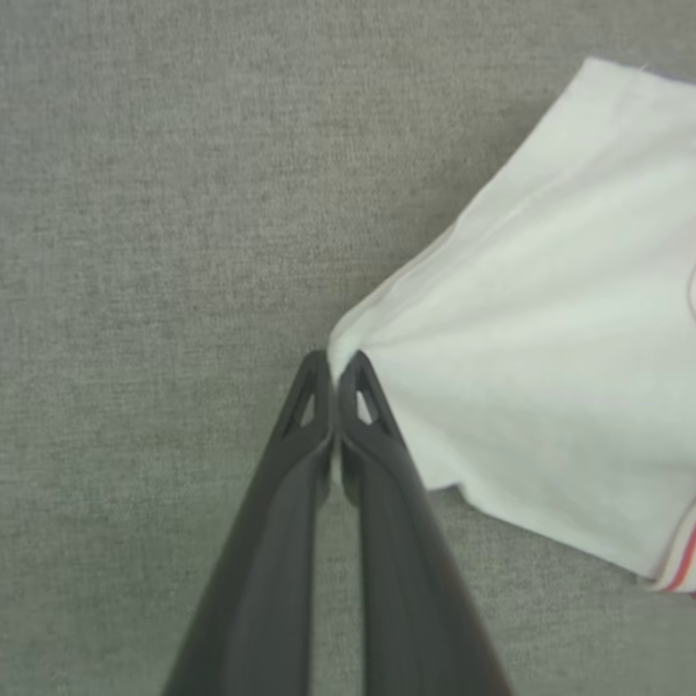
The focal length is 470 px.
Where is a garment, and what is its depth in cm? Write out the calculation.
Location: (649, 344)
Edge pixels: (628, 569), (658, 78)
Apparent span = √((658 - 628)² + (569 - 78)²) = 492 px
Actual span ≈ 14.8 cm
Depth = focal length · actual span / apparent span = 470 · 14.8 / 492 = 14.1 cm
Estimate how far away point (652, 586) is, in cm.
13.5
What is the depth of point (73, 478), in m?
0.126
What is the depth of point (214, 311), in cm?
13.0
